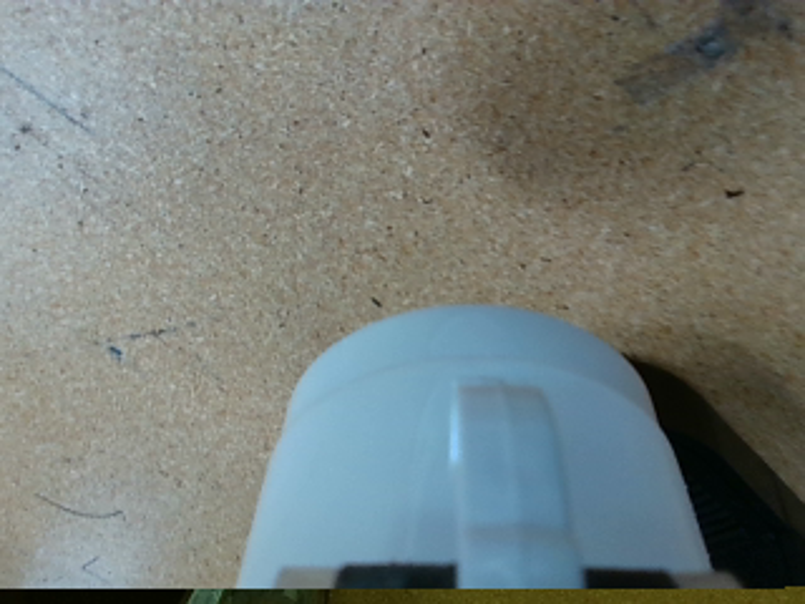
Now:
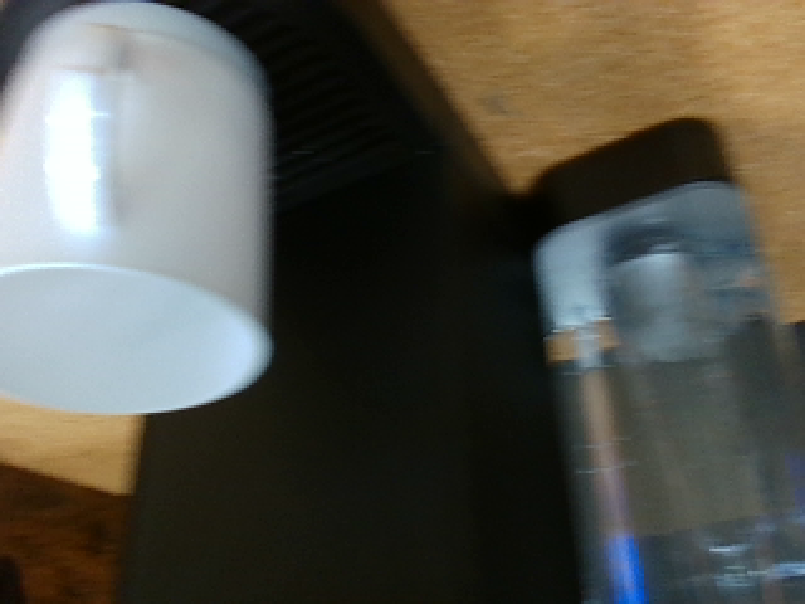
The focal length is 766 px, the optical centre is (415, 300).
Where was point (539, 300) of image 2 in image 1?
out of view
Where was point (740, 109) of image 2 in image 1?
out of view
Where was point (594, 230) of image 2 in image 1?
out of view
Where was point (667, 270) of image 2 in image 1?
out of view
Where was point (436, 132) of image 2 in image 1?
[785, 517]
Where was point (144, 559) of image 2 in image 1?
out of view
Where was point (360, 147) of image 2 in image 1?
[716, 530]
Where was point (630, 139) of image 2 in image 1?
out of view
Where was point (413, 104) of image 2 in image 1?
[766, 500]
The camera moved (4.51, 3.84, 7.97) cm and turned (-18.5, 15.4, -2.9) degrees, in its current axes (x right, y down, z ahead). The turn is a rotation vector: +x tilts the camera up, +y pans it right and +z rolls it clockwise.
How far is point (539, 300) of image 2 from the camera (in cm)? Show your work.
In image 1: out of view, so can't triangulate
Depth ≈ 29.3 cm
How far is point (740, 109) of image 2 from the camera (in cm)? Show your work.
In image 1: out of view, so can't triangulate
Depth ≈ 28.7 cm
